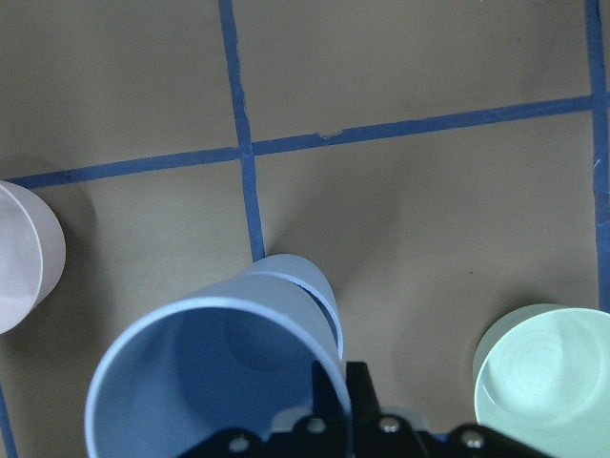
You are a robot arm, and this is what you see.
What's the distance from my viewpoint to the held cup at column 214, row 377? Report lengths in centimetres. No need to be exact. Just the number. 21
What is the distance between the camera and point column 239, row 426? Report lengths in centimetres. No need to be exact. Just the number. 19
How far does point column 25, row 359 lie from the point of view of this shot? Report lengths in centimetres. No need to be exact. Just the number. 36
